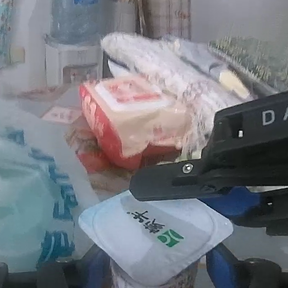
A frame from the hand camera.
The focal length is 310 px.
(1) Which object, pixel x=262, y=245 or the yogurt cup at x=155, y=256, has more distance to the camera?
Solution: My answer is pixel x=262, y=245.
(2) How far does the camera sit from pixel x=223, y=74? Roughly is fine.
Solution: Around 46cm.
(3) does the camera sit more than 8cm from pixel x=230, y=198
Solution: Yes
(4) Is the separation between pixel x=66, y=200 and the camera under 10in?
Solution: Yes
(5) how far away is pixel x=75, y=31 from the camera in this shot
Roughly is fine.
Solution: About 155cm.
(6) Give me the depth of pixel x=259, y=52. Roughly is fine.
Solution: I'd estimate 61cm.
